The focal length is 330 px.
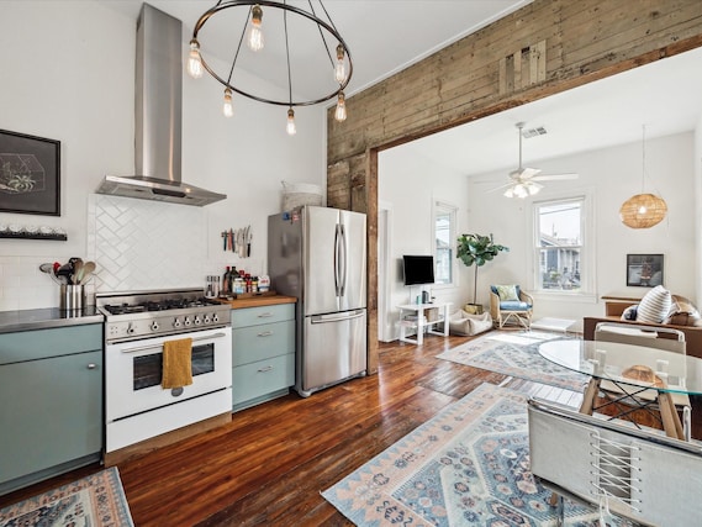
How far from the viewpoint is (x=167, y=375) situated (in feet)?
7.52

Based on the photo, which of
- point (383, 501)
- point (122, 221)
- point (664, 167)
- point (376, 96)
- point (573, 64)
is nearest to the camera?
point (383, 501)

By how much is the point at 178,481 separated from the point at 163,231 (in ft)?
6.32

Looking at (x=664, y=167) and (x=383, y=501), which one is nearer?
(x=383, y=501)

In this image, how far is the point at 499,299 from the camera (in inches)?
246

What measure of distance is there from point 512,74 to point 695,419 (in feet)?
10.4

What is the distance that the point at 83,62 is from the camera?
8.32ft

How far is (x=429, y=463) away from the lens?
209cm

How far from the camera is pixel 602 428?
1070 millimetres

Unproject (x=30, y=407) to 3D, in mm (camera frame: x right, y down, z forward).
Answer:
(-1796, 807, 1877)

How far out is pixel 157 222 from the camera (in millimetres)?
2869

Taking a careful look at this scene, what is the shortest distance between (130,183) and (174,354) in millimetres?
1247

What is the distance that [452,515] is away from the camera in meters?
1.67

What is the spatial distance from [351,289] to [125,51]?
9.27ft

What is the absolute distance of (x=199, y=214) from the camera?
3110 mm

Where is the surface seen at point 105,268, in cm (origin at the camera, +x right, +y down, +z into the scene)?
(-191, 4, 260)

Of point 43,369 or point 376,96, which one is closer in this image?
point 43,369

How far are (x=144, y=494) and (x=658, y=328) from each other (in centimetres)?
427

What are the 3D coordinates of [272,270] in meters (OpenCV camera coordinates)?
(-0.84, 0.08, 3.55)

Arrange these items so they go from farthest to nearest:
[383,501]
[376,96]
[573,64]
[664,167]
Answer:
[664,167] → [376,96] → [573,64] → [383,501]

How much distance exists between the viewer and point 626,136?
522cm

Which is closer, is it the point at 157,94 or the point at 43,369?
the point at 43,369

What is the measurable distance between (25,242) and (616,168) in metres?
7.74
